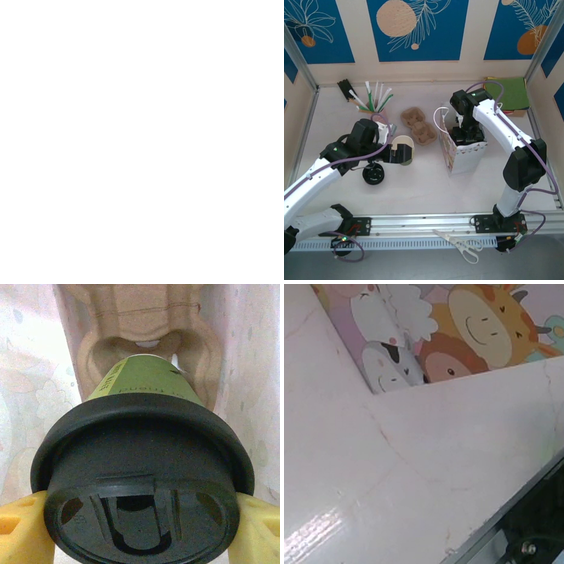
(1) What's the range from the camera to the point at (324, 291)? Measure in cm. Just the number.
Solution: 33.2
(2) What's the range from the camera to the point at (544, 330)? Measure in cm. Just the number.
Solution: 24.1
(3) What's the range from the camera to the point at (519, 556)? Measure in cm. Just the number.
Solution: 46.8
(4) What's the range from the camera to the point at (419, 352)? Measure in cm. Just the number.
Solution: 30.8
